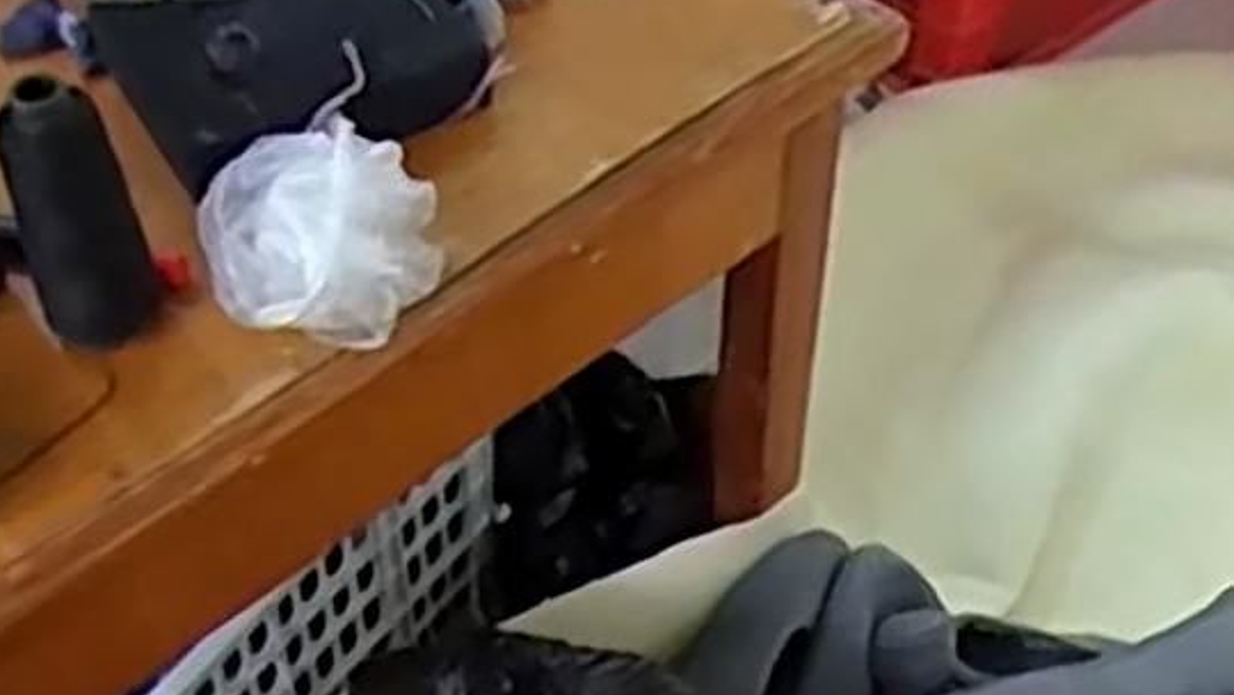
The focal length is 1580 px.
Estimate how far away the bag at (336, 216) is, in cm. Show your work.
Opposite edges: (199, 245), (441, 247)
True span ≈ 10.0 cm
Apparent span = √((441 - 199)² + (247 - 245)²) = 242 px
Depth = focal length × true span / apparent span = 1580 × 10.0 / 242 = 65.3 cm
